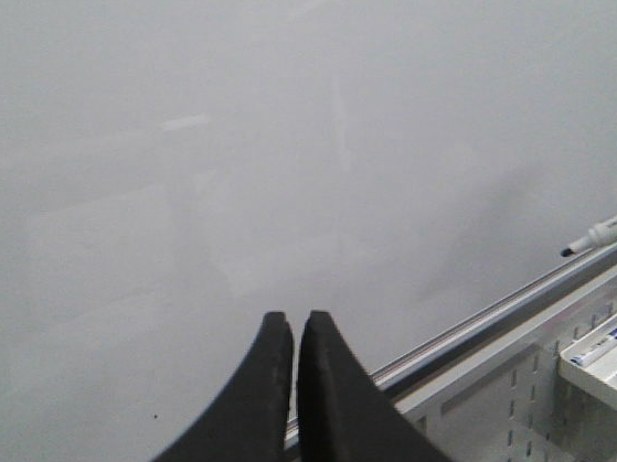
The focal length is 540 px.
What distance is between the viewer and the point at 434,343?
48.6cm

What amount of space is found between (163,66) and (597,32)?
421mm

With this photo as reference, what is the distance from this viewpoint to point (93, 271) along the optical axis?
0.947ft

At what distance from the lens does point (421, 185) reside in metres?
0.418

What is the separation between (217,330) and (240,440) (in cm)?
28.3

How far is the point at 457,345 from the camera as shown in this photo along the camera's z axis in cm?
50.9

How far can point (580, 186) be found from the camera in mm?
559

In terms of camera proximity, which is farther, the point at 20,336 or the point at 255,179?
the point at 255,179

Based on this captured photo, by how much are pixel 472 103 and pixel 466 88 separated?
0.049ft

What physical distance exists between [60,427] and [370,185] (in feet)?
0.794

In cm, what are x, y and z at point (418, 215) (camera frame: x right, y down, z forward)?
(8.6, -1.2, 42.7)

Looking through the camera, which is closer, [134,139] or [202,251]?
[134,139]

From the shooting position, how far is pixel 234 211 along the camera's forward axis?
32.7 cm

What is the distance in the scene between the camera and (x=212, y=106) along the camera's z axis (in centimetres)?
29.8

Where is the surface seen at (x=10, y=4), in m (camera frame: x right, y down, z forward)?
(-0.130, -0.099, 0.231)

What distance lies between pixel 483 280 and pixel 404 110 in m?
0.200

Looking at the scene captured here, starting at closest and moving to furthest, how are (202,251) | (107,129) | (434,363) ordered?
(107,129) < (202,251) < (434,363)

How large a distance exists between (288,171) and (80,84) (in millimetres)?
133

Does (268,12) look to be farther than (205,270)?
No

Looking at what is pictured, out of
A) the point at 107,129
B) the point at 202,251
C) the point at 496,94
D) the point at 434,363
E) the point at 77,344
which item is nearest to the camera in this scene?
the point at 107,129

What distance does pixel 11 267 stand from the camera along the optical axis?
26.5cm

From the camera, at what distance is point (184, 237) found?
31.3 cm

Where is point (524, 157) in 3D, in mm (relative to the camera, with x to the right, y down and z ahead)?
(192, -66, 488)
